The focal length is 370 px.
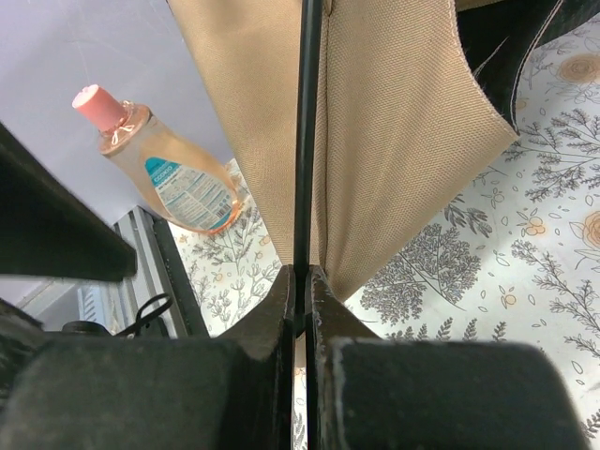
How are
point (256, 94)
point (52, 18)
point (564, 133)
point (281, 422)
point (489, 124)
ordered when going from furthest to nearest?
point (52, 18), point (564, 133), point (256, 94), point (489, 124), point (281, 422)

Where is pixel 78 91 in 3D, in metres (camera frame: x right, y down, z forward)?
(-0.271, -0.165, 0.436)

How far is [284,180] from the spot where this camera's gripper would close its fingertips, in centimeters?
4.6

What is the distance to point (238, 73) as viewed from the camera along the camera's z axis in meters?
0.181

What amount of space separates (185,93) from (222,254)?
0.230m

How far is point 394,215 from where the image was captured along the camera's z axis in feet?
0.449

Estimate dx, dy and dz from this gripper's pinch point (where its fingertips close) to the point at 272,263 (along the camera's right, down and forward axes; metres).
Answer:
(-0.032, 0.018, 0.248)

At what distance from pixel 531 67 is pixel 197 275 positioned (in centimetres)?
43.3

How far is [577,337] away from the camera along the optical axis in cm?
25.1

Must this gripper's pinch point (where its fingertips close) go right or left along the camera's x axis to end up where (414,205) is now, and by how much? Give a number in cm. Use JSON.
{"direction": "right", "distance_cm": 4.3}

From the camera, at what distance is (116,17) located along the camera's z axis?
1.335 feet

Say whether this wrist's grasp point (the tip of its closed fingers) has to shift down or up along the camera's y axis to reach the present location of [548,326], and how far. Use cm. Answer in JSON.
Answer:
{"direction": "down", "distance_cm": 5.1}

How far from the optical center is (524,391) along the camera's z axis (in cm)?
3.0

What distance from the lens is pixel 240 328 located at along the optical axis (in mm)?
84

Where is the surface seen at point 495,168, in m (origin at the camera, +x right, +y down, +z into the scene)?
(0.179, -0.057, 0.341)

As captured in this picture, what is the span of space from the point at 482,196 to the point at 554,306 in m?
0.111

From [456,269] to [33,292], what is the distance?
60.9 cm

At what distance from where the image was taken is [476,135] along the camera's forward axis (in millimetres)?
121

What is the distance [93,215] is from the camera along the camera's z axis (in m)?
0.128

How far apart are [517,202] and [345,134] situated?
251 mm

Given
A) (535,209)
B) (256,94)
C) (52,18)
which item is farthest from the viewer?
(52,18)

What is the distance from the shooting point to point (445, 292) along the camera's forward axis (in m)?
0.304

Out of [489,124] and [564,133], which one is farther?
[564,133]

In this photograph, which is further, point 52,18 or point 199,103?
point 199,103

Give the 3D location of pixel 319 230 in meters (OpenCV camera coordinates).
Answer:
(0.006, 0.000, 0.138)

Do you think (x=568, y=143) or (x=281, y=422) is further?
(x=568, y=143)

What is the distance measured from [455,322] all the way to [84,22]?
18.92 inches
